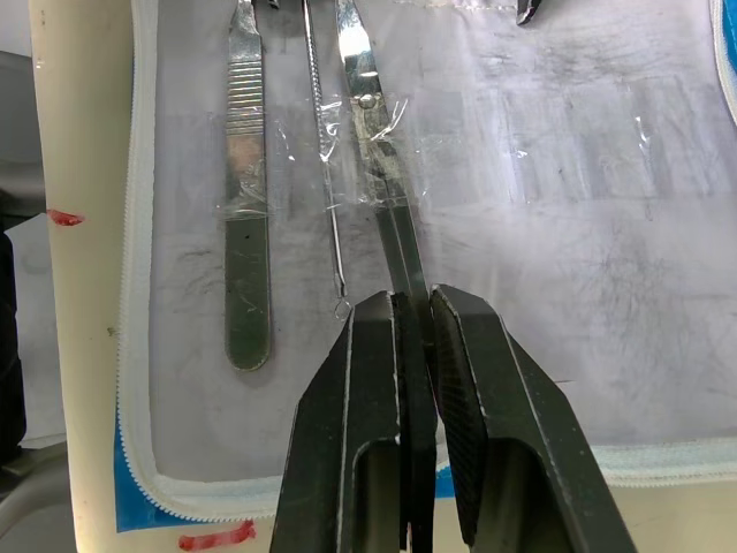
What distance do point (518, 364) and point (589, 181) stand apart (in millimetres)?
79

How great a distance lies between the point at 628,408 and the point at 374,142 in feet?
0.33

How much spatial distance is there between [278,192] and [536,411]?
0.289 ft

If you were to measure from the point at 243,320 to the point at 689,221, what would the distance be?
12.5 centimetres

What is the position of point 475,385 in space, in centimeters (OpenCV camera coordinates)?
(1.5, 1.6, 6.4)

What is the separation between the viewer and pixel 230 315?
0.12 m

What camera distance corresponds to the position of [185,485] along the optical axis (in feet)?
0.38

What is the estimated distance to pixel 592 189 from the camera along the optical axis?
12.5 centimetres

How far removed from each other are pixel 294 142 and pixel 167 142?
3.6 centimetres

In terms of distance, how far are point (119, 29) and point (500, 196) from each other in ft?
0.41

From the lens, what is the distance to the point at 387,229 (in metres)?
0.12

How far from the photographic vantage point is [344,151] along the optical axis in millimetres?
125

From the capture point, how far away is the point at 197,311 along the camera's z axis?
121 millimetres

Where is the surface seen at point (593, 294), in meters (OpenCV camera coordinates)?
(0.061, 0.006, 0.122)

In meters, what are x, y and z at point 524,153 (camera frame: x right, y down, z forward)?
(0.043, -0.033, 0.126)

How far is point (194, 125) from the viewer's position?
0.13 metres

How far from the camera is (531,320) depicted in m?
0.12

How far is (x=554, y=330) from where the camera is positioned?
0.12 m
